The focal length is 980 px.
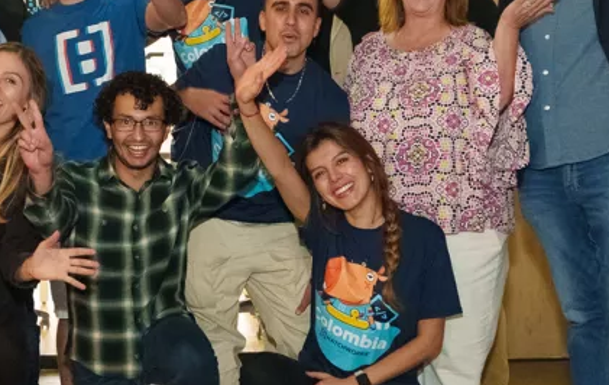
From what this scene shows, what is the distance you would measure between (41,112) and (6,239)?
1.38 feet

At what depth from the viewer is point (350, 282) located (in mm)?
2786

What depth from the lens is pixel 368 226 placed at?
2817 mm

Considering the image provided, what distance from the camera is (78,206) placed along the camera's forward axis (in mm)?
2807

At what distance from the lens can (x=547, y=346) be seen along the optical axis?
5.11 m

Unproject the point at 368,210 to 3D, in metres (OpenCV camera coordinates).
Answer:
(0.18, 0.05, 2.81)

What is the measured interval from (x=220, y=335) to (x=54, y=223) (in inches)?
25.8

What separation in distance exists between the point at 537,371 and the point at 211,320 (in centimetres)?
235

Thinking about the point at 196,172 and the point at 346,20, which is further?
the point at 346,20

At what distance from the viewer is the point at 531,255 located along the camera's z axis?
16.5 ft

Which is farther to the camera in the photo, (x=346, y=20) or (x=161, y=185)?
(x=346, y=20)

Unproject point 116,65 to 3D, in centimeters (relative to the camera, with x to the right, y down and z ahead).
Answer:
(-64, -43, 326)

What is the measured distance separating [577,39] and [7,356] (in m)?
1.88

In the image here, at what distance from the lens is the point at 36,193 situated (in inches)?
108

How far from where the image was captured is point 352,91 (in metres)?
3.06

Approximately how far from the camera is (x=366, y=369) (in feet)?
8.96

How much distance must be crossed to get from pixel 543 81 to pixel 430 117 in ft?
1.14

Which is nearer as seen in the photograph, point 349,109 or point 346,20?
point 349,109

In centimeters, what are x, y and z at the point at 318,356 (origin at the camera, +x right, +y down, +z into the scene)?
(4, 47, 287)

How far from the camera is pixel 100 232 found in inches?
111

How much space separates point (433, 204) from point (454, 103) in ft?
0.99
